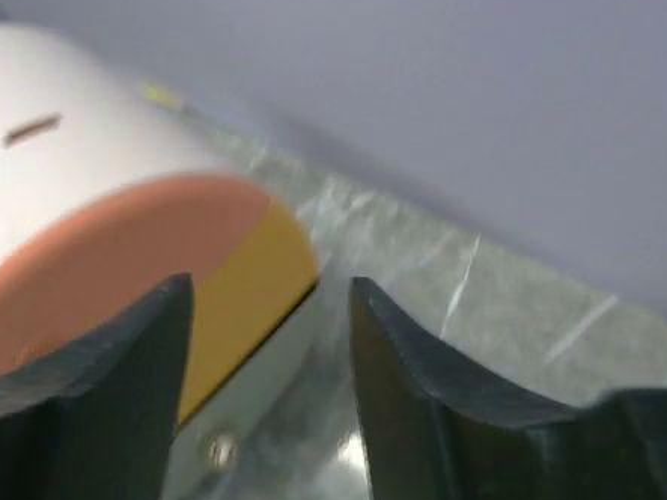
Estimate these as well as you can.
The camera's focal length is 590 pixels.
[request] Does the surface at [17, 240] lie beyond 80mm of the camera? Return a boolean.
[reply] true
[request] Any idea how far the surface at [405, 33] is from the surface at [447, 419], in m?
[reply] Approximately 0.26m.
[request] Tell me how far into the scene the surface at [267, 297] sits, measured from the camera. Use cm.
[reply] I'd estimate 30cm.
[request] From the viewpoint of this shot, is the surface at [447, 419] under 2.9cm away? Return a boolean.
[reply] false
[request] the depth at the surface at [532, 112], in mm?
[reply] It's about 290mm away.
